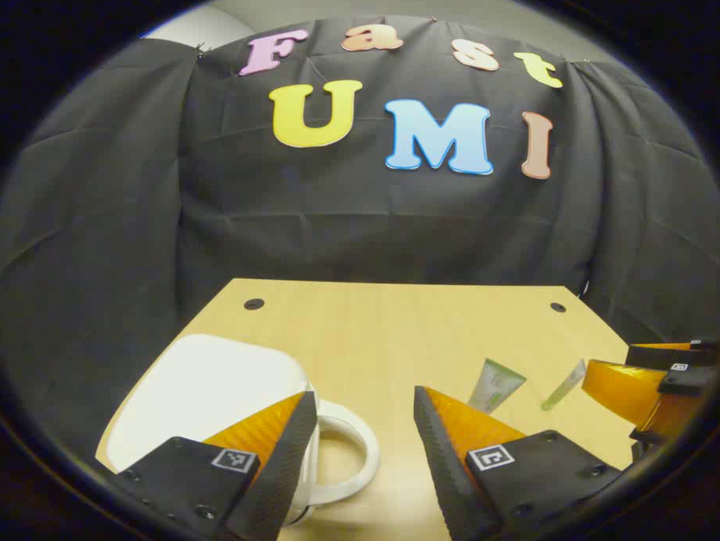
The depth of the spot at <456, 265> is 86 cm.
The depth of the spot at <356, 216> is 84 cm.
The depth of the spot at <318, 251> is 89 cm.
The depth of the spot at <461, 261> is 85 cm.
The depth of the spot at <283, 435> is 8 cm.
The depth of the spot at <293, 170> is 80 cm.
